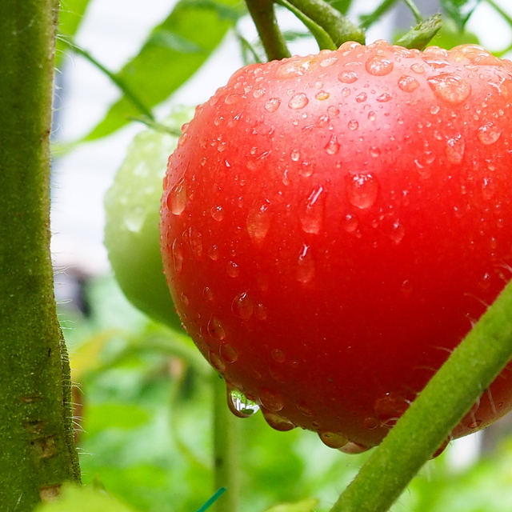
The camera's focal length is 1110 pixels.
Q: I need to know if the water droplet on tomato near (x=312, y=211) is closer than 0.4 metres to the camera. Return a boolean.
A: true
Q: Is the hanging droplet near (x=240, y=403) or the green unripe tomato near (x=142, y=222) the nearer one?
A: hanging droplet
Q: How far is the hanging droplet near (x=240, y=403) from the green unripe tomato near (x=142, y=222)? (in m)
A: 0.060
Q: Where along the depth axis is the spot at (x=396, y=398), counting from the camera? (in m)
A: 0.179
Q: Checking: how far is the spot at (x=394, y=283) from my camera right now? (in m)
A: 0.170
Q: distance camera the spot at (x=328, y=362)
(in m)
A: 0.176
Q: Tell me how far it is between the water droplet on tomato near (x=312, y=211) and the spot at (x=328, y=362). (in m)
A: 0.024
